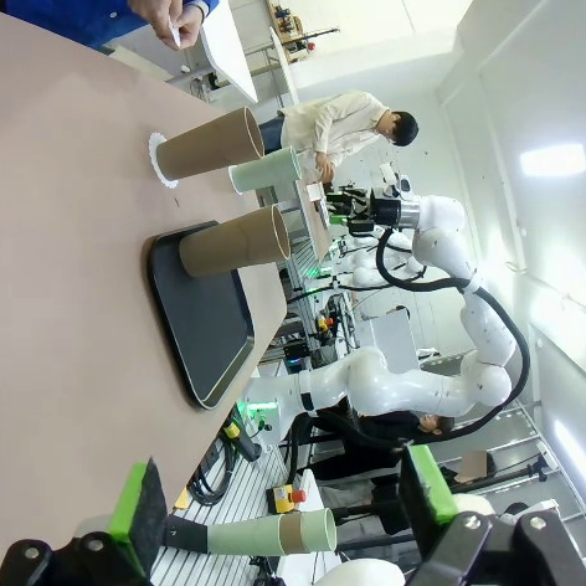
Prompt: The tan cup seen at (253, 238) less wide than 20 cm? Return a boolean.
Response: True

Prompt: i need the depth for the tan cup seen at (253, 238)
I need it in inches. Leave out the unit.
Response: 25.0

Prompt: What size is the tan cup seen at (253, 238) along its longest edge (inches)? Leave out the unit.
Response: 6.7

